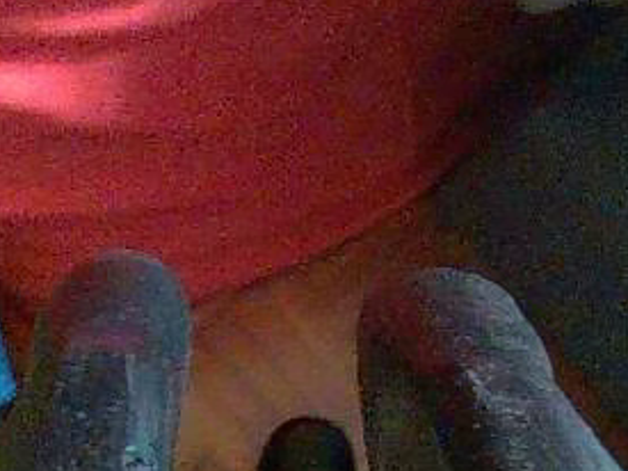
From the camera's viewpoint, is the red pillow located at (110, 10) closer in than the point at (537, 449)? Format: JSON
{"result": false}
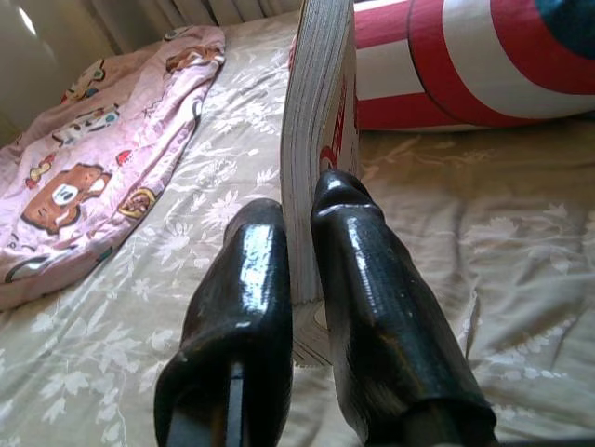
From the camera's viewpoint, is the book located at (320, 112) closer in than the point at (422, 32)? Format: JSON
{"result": true}
